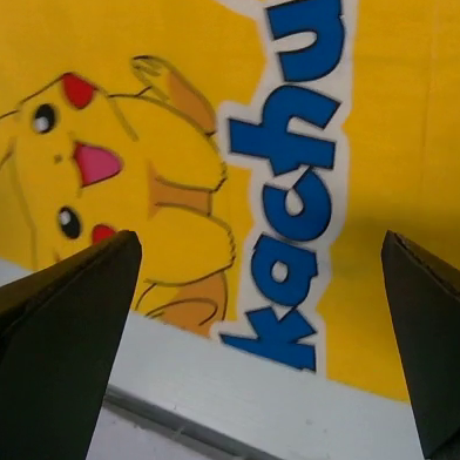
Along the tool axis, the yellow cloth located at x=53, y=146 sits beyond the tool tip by 17 centimeters.
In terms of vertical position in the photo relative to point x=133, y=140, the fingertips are further down.
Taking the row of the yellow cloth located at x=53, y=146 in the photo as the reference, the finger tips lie below it.
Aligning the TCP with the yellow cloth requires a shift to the left.
